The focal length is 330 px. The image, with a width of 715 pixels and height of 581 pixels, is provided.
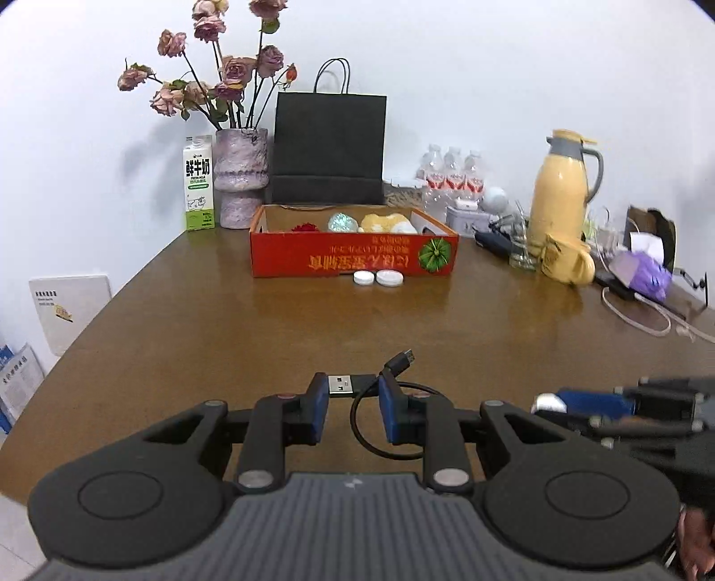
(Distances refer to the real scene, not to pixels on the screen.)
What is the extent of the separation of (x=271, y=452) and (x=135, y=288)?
49.8 cm

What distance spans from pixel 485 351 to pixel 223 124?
725mm

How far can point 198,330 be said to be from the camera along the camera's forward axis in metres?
0.356

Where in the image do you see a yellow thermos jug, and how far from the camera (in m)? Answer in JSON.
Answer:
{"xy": [564, 183], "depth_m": 0.603}

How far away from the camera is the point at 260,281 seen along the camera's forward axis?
1.594ft

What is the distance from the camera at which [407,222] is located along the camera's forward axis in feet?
2.174

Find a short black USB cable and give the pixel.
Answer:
(365, 384)

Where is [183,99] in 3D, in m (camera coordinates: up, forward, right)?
(0.417, 0.540, -0.361)

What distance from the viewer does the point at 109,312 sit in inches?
14.61

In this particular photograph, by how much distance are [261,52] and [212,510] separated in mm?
737

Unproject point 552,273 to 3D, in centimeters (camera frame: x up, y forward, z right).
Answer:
(5.1, 58.1, 39.3)

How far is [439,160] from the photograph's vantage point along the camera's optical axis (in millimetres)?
830

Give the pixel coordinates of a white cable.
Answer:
[654,331]

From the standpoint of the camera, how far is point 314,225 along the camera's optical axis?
0.648m

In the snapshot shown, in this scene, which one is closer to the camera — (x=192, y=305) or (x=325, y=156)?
(x=192, y=305)

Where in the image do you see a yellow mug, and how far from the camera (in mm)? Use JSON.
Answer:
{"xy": [567, 263], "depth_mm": 553}

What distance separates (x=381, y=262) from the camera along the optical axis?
51.5 cm

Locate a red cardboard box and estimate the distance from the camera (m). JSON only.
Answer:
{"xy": [353, 259], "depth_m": 0.504}

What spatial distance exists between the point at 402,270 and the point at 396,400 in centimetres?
43.3

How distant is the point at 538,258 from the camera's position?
614 mm

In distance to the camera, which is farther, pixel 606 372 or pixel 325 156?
pixel 325 156

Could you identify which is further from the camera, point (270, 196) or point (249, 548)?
point (270, 196)

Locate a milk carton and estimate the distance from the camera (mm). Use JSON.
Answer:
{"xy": [199, 183], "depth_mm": 703}
